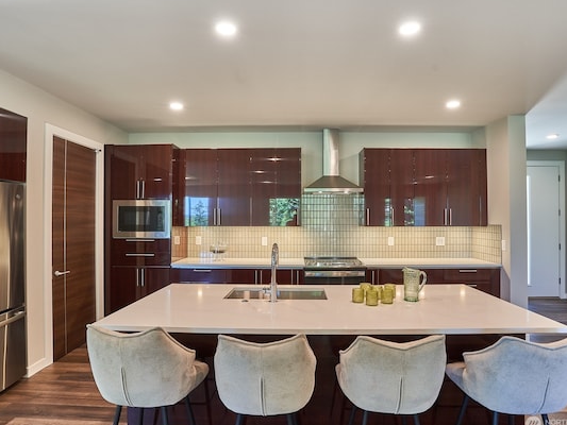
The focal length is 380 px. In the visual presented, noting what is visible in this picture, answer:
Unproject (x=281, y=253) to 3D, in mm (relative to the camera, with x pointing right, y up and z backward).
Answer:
(-32, -544, -4984)

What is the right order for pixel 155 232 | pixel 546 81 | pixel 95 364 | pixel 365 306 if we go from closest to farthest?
pixel 95 364 → pixel 365 306 → pixel 546 81 → pixel 155 232

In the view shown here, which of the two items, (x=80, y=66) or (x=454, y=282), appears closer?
(x=80, y=66)

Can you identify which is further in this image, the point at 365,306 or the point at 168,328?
the point at 365,306

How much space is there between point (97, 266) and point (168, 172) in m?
1.35

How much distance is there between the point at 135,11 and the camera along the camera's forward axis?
208cm

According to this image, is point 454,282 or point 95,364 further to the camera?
point 454,282

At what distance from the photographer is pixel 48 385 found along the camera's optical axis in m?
3.03

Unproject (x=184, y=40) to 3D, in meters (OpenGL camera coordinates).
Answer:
(-0.65, 1.13, -2.45)

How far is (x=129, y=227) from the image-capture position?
4310 millimetres

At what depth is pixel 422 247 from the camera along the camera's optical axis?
504 centimetres

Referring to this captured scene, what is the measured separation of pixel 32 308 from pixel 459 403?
3367mm

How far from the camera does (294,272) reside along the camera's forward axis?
14.1 ft

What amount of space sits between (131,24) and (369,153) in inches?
125

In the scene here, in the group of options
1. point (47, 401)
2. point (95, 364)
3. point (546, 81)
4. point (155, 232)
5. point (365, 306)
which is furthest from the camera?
point (155, 232)

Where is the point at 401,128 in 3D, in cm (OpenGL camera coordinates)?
(150, 108, -490)

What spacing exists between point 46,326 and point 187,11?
119 inches

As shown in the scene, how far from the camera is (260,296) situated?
2687 millimetres

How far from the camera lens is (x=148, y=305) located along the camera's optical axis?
91.5 inches

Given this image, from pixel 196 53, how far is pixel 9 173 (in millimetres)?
1779

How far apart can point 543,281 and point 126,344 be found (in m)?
7.03

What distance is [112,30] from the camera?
2.28m

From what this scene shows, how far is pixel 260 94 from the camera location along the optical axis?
137 inches
